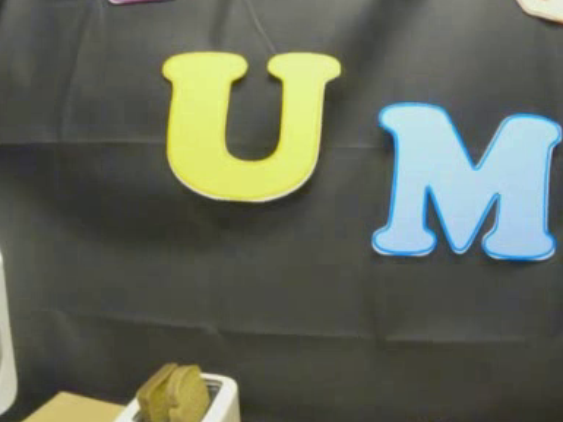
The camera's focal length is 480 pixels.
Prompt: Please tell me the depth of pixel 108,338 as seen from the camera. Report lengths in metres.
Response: Its depth is about 0.957m.

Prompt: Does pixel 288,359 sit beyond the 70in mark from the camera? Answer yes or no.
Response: No.

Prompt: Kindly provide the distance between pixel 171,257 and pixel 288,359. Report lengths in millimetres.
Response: ~338mm

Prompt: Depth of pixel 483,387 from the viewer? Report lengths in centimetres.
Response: Close to 84.7cm.

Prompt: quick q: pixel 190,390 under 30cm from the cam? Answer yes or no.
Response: No.

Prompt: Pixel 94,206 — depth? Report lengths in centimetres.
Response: That's 94.2cm.

